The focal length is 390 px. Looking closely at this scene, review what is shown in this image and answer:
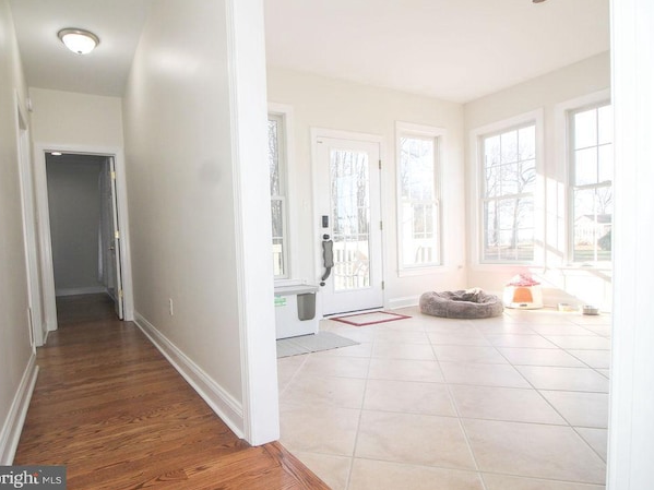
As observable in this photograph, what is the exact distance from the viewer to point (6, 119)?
7.57 feet

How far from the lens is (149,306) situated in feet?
12.0

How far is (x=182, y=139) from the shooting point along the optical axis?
236cm

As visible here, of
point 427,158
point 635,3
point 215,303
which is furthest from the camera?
point 427,158

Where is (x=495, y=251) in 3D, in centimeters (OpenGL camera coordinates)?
(225, -9, -512)

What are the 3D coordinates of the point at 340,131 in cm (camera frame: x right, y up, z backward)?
(15, 128, -437)

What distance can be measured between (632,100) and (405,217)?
4.44m

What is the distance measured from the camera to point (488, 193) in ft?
17.0

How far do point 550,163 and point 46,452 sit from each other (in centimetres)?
499

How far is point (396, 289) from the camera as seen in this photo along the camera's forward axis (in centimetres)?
481

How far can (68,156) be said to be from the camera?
6.12 m

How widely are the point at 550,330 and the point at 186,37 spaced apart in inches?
141

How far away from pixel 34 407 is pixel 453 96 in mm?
5235

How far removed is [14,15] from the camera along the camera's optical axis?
288 centimetres

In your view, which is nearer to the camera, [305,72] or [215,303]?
[215,303]

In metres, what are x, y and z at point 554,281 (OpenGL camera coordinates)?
(2.63, -0.42, -4.42)

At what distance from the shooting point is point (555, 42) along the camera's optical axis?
12.0 ft

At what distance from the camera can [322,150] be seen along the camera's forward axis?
4275 mm

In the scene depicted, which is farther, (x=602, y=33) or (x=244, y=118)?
(x=602, y=33)

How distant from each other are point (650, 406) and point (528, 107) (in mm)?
4840

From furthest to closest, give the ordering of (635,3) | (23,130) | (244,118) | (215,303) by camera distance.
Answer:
(23,130)
(215,303)
(244,118)
(635,3)

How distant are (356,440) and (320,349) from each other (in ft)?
4.60

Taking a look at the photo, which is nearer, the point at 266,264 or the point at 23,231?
the point at 266,264
